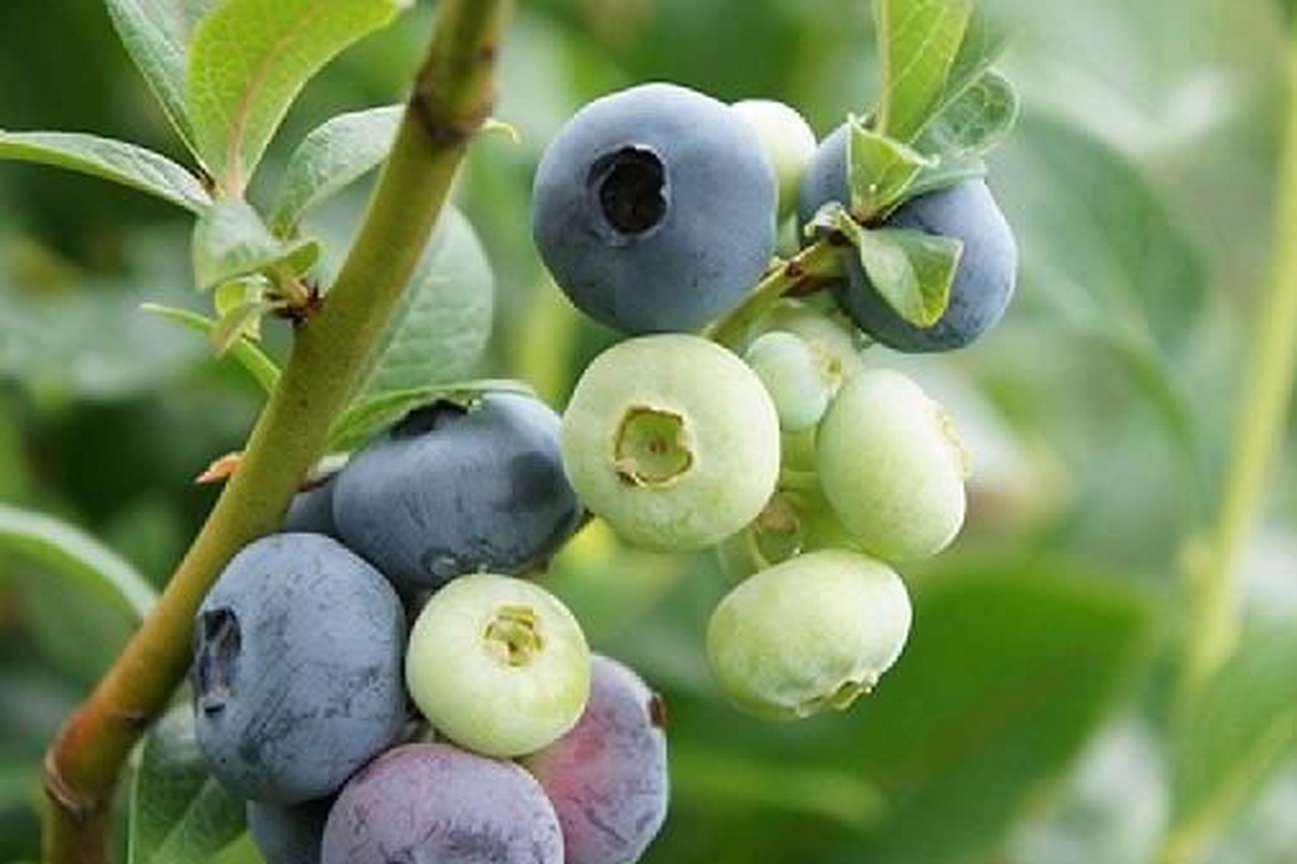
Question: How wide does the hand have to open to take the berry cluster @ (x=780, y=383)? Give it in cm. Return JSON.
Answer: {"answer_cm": 2.8}

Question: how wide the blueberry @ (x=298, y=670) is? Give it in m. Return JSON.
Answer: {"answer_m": 0.016}

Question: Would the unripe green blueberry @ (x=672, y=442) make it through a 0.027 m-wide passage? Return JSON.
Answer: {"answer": true}

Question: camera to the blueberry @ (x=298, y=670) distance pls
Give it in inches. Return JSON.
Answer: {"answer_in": 7.9}

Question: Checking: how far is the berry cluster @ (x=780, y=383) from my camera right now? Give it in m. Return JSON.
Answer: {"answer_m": 0.206}

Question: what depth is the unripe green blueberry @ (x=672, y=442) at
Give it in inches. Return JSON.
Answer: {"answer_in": 7.8}

